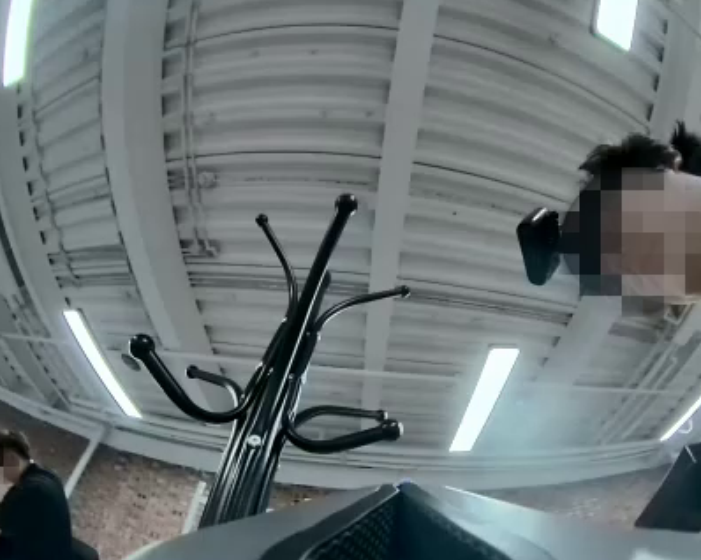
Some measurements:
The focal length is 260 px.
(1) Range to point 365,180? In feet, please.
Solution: 5.4
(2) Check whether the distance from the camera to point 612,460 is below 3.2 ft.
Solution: no
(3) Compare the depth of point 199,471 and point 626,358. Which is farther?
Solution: point 199,471
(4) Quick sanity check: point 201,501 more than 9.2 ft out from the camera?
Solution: no
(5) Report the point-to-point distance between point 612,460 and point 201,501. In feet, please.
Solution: 16.4
